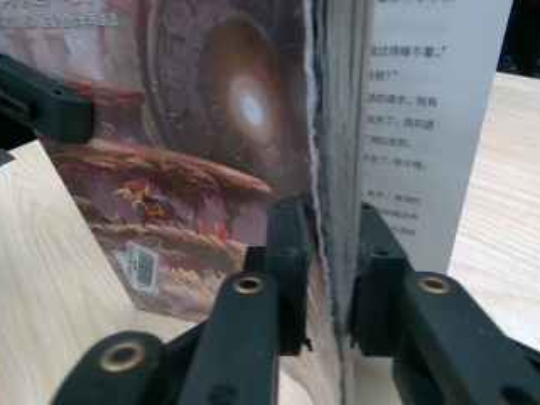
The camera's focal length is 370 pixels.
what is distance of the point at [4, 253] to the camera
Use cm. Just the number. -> 32
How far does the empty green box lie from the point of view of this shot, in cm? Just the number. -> empty green box not visible
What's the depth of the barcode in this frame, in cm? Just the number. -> 22
